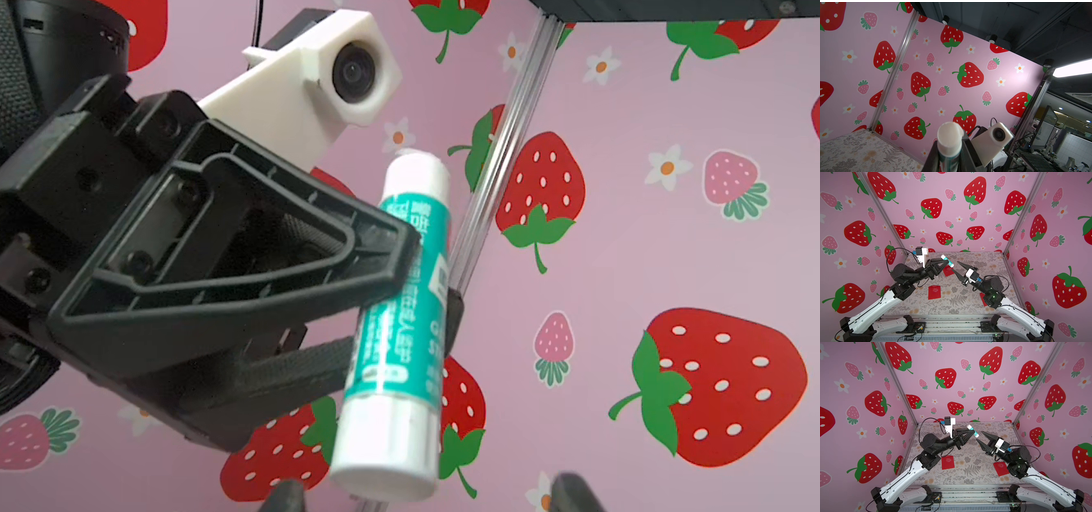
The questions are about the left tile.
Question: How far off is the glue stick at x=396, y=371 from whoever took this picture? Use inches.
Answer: The camera is 4.4 in from the glue stick at x=396, y=371.

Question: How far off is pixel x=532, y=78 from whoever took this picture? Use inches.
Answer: The camera is 34.5 in from pixel x=532, y=78.

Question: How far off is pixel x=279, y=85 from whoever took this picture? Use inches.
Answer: The camera is 7.5 in from pixel x=279, y=85.

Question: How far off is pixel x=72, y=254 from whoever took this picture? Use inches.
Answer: The camera is 5.6 in from pixel x=72, y=254.

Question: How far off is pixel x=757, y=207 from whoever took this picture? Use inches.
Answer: The camera is 24.0 in from pixel x=757, y=207.

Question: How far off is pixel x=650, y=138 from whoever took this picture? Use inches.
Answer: The camera is 28.5 in from pixel x=650, y=138.

